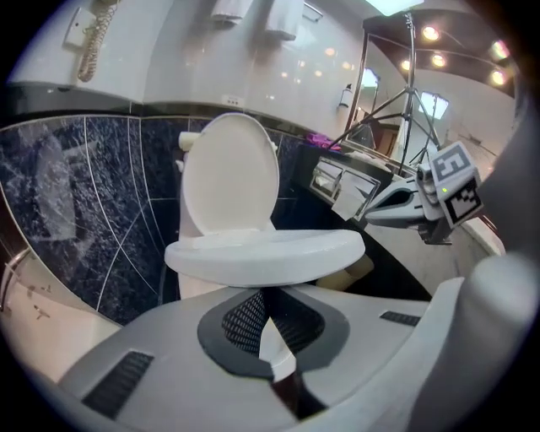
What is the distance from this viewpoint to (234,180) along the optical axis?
0.442 meters

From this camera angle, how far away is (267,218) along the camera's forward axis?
541 mm

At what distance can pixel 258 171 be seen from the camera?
1.523 ft

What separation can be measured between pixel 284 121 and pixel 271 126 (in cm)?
8.2

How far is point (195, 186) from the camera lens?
1.271ft

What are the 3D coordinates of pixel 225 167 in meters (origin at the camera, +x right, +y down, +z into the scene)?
(-0.141, -0.161, 0.413)

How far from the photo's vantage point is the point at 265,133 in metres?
0.412

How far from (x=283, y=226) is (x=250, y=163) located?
69.0 centimetres

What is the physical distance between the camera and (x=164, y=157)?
0.467 meters

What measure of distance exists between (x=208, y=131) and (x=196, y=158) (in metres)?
0.095

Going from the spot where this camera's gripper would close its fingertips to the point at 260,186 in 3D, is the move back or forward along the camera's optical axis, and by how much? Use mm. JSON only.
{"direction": "forward", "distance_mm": 375}

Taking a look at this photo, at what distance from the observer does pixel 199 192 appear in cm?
40.2

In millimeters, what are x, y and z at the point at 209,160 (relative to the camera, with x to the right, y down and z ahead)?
(-188, -176, 382)

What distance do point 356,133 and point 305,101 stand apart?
47.1 cm

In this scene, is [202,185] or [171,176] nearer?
[202,185]

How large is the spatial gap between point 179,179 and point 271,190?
1.517ft

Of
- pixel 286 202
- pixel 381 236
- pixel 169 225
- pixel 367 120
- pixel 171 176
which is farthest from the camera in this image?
pixel 286 202

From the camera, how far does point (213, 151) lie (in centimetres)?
37.6

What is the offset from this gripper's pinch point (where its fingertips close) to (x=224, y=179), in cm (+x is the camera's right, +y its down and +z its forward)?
(-15.5, -17.6, 31.6)

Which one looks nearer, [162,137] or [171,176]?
[162,137]

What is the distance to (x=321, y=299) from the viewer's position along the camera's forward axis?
0.068 m

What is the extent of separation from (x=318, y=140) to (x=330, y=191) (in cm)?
32.6

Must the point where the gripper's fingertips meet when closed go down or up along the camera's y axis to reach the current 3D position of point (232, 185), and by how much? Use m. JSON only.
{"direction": "up", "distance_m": 0.158}

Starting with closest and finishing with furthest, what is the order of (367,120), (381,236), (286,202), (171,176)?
(381,236), (367,120), (171,176), (286,202)

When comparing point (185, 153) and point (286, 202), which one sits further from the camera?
point (286, 202)

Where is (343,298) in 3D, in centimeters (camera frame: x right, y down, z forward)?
(4.9, 5.4, 6.6)

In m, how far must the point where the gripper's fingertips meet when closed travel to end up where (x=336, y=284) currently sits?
0.723
